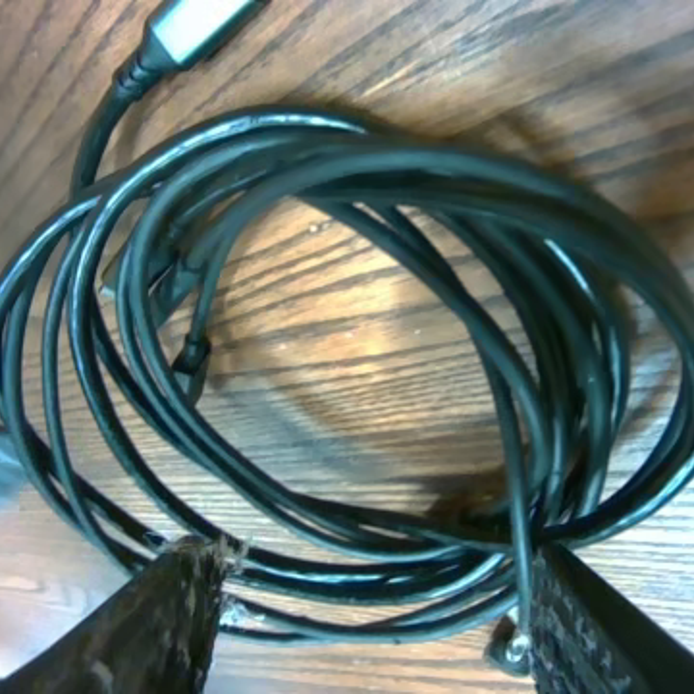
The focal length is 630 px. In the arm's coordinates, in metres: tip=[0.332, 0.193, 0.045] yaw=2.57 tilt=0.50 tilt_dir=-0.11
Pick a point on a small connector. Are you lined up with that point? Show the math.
Small connector: at (199, 29)
Going straight down, the gripper lands at: (497, 370)
Error right in the image ≈ -0.065 m
Error up in the image ≈ 0.062 m
Image right, in the arm's axes = (cos(yaw), sin(yaw)) = (cos(2.57), sin(2.57)) = (-0.841, 0.541)
Image up, in the arm's axes = (-sin(yaw), cos(yaw)) = (-0.541, -0.841)
Move = error right × image right + error up × image up = -0.065 × (-0.841, 0.541) + 0.062 × (-0.541, -0.841) = (0.021, -0.087) m
New position = tip + move = (0.332, 0.193) + (0.021, -0.087) = (0.353, 0.106) m
Length of the move = √(0.021² + (-0.087)²) = 0.089 m
Lined up (within 0.02 m)? 0.089 ≥ 0.02, so no
